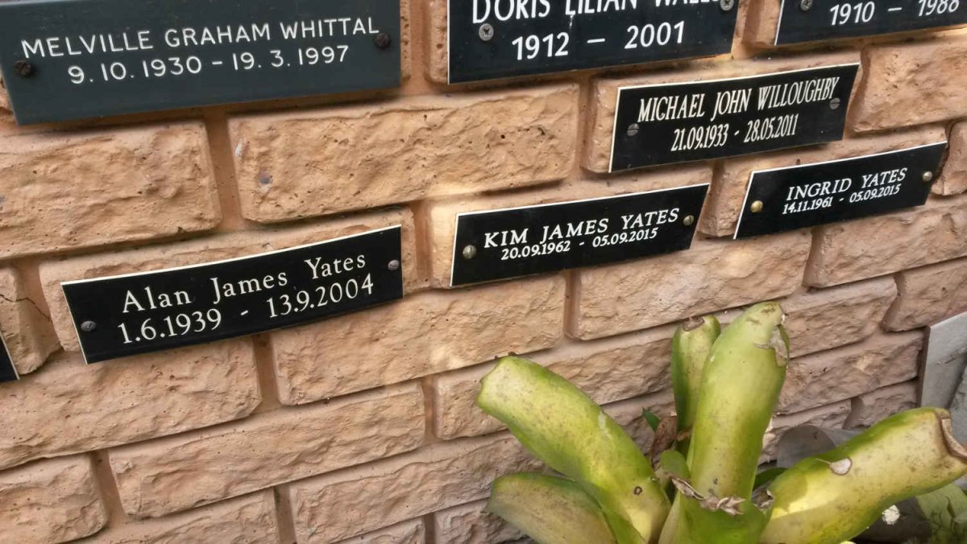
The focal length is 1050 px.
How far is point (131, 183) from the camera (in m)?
0.570
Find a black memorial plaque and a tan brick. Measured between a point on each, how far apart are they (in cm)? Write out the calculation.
Black memorial plaque: pixel (233, 296), depth: about 61.0 cm
Tan brick: pixel (209, 255), depth: about 60.0 cm
Gap across the image: about 2.6 cm
Depth gap = 61.0 - 60.0 = 1.0 cm
Straight-line distance = sqrt(gap across the image^2 + depth gap^2) = sqrt(2.6^2 + 1.0^2) = 2.8 cm
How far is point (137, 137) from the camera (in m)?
0.562
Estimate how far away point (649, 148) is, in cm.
68.0
